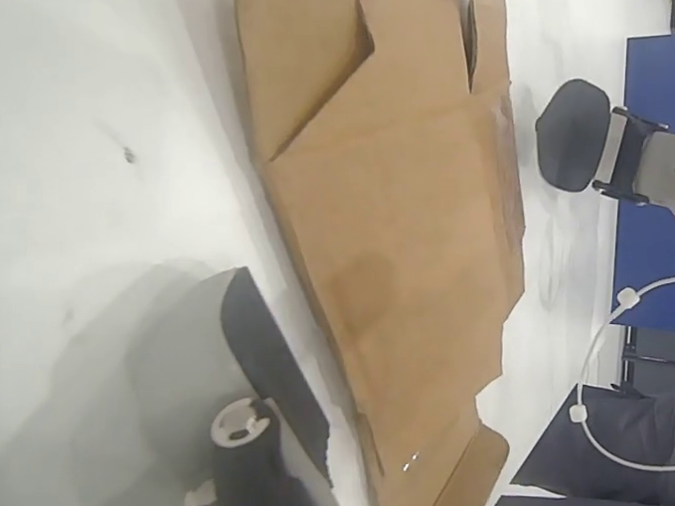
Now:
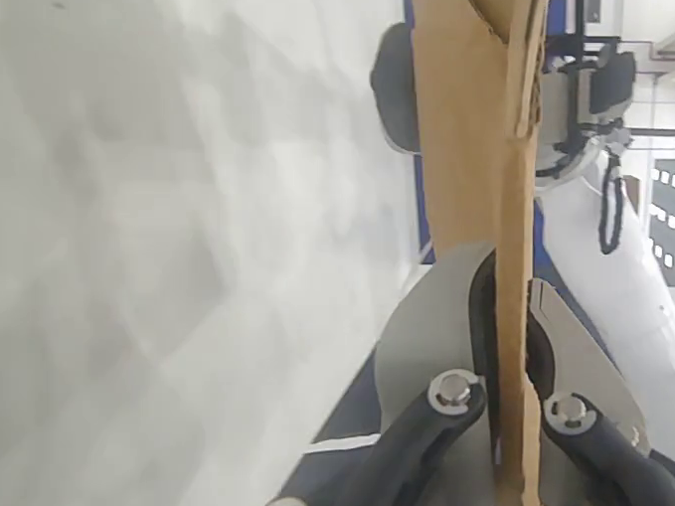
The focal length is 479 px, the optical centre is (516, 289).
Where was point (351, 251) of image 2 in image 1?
[559, 302]
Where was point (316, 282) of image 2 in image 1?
[533, 327]
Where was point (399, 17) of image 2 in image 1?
[615, 95]
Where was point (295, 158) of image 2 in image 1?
[534, 215]
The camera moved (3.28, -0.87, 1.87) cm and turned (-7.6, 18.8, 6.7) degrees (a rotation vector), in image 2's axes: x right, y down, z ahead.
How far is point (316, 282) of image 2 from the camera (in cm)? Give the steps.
Match in image 1: (533, 327)
Lens distortion: small
Corrected for the turn = (533, 327) rotated by (7.6, -18.8, -6.7) degrees = (373, 270)
Shift in x = 373 - 316 = 57 px
Pixels from centre = 373 - 516 = -143 px
Depth = (focal length * move right - pixels from centre * move ahead) / shift = (479 * 3.28 - (-143) * 1.87) / 57 = (1571.12 - (-267.41)) / 57 = 1838.53 / 57 = 32.3 cm
